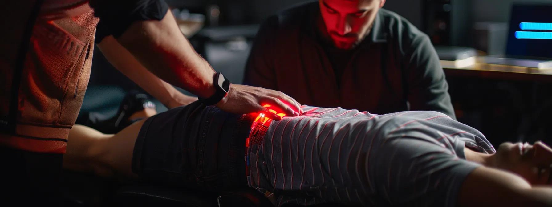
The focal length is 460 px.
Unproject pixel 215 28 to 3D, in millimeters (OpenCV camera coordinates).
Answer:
(-547, -678, 4168)

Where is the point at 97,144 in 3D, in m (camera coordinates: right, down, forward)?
(-0.53, 0.12, 1.36)

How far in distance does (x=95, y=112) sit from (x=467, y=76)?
1.59 metres

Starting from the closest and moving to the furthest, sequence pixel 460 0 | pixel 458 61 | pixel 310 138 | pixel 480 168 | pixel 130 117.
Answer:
pixel 480 168 < pixel 310 138 < pixel 130 117 < pixel 458 61 < pixel 460 0

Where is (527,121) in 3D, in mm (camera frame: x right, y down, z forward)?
(1401, 99, 2570)

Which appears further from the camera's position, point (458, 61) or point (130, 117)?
point (458, 61)

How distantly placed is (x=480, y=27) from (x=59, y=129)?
2.09 meters

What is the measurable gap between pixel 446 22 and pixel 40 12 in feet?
6.62

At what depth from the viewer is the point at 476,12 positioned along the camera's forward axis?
8.54 feet

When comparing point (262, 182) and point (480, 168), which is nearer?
point (480, 168)

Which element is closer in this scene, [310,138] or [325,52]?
[310,138]

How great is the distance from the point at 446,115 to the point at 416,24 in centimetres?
145

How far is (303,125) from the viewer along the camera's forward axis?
1.10 metres

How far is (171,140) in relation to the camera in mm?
1228

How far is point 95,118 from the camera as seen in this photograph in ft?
5.46

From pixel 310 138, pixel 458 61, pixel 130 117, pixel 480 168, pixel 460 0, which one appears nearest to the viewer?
pixel 480 168

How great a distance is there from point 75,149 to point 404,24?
4.14 feet

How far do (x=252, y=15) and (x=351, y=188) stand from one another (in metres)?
3.63

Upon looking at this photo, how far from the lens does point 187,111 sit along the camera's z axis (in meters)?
1.27

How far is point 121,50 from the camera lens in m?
1.51

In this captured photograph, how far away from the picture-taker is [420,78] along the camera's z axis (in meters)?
1.69

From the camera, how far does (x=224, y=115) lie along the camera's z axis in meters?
1.22

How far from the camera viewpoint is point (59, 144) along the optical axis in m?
1.04
